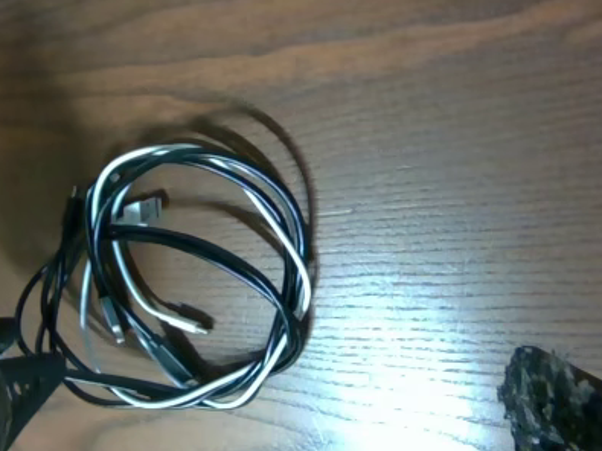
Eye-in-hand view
- Which is closer to where the photo was taken from, pixel <438, 314> or pixel <572, 75>?
- Pixel <572, 75>, I think.
- Given 40 centimeters, is pixel <457, 322> nearer the camera than that? Answer yes or no.
- Yes
- How far does the camera sit from pixel <538, 340>, in centimeters? No need to be exact.
- 22 centimeters, roughly.
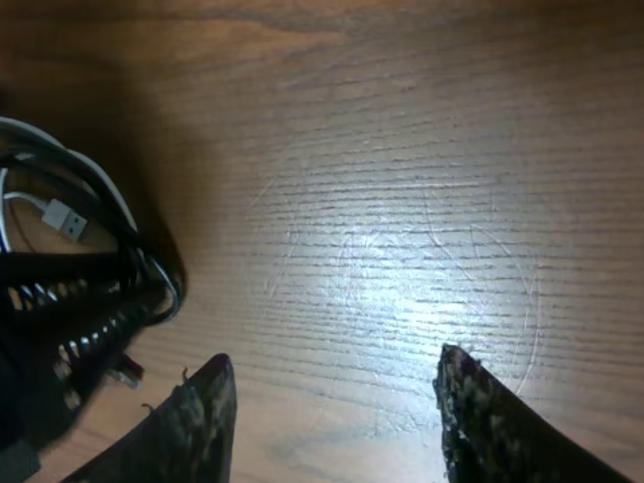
- Which is closer to where the photo was taken from, pixel <291, 215> or pixel <611, 171>?
- Pixel <611, 171>, I think.
- Given 10 centimeters, is pixel <258, 177> nearer the camera than that? Answer yes or no.
- No
- How far does the camera sit from pixel <451, 101>, in centimeters? No need to be exact.
- 16 centimeters, roughly.
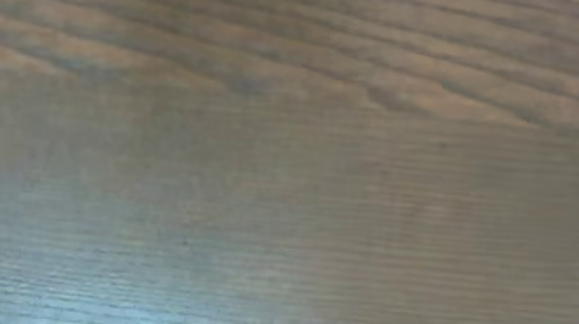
- Given 50 centimeters, is pixel <502, 147> nearer the camera than that? Answer yes or no.
- Yes
- How far does the camera sit from pixel <306, 310>, in centimeters? No need to be exact.
- 32 centimeters, roughly.
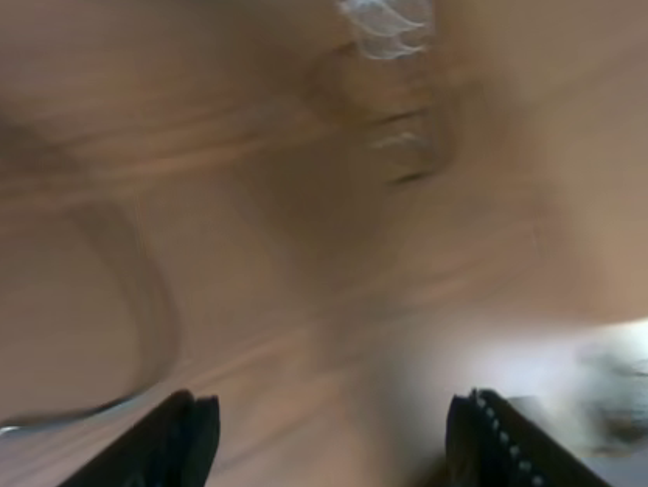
- Given 100 centimeters, is pixel <311, 35> nearer the camera than that? Answer yes or no.
- Yes
- How far does the camera sit from pixel <317, 332>, in centimeters? No need to be exact.
- 52 centimeters, roughly.
